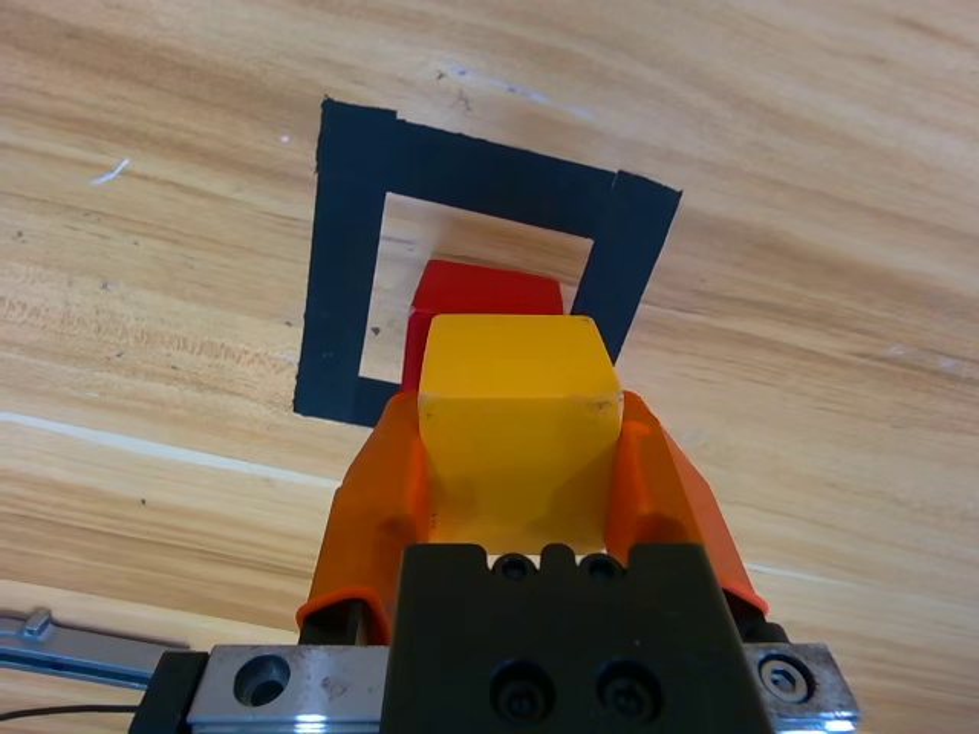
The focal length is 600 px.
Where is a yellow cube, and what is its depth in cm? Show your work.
Location: (517, 393)
Opposite edges: (421, 434), (618, 434)
Apparent span = 618 - 421 = 197 px
Actual span ~ 4.0 cm
Distance = focal length * actual span / apparent span = 600 * 4.0 / 197 = 12.2 cm
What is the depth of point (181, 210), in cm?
17.6
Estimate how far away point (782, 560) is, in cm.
23.9
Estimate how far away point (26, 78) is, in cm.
16.0
